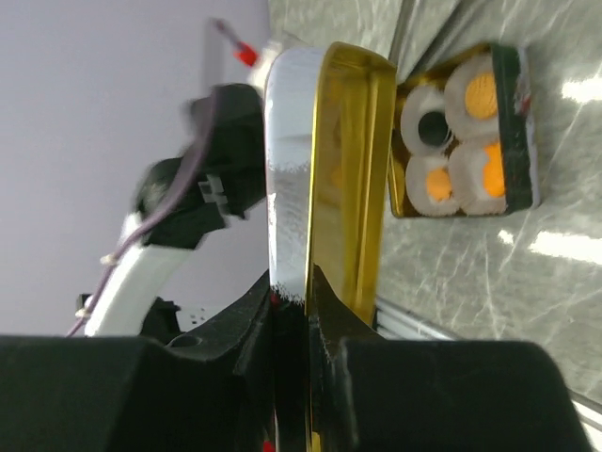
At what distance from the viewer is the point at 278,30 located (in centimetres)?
82.9

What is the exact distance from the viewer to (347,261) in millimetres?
200

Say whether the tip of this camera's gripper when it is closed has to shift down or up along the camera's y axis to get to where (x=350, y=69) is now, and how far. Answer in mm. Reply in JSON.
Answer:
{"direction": "up", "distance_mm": 85}

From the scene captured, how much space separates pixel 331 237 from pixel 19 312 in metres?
0.816

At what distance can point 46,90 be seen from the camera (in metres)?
0.698

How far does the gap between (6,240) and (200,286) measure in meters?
0.392

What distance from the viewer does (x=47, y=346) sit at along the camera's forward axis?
0.033 metres

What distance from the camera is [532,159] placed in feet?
1.207

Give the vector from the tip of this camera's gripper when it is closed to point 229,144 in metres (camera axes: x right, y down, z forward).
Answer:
(-0.061, -0.086, 0.165)

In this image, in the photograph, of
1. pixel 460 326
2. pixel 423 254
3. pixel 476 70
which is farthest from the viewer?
pixel 423 254

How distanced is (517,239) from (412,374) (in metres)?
0.432

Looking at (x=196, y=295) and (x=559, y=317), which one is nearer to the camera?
(x=559, y=317)

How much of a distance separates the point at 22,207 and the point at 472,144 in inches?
31.22

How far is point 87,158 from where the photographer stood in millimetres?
743

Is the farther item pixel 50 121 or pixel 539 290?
pixel 50 121

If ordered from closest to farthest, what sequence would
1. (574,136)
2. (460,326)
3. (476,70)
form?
(574,136)
(476,70)
(460,326)

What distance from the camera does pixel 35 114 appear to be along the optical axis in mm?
694

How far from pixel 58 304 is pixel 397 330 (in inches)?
26.69

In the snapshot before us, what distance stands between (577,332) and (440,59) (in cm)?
34.2

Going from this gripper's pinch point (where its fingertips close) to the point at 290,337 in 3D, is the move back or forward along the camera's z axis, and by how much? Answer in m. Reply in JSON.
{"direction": "back", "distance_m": 0.038}

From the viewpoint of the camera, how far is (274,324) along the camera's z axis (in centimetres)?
10.8

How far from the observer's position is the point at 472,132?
42.0 cm

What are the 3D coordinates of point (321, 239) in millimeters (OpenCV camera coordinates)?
(6, 7, 169)

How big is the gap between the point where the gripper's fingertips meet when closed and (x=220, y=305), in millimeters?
828

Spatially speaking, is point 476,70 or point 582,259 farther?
point 476,70

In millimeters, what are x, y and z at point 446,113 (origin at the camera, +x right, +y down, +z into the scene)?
(166, -133, 442)

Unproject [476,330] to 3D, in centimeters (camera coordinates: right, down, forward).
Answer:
(21.5, 13.6, 46.9)
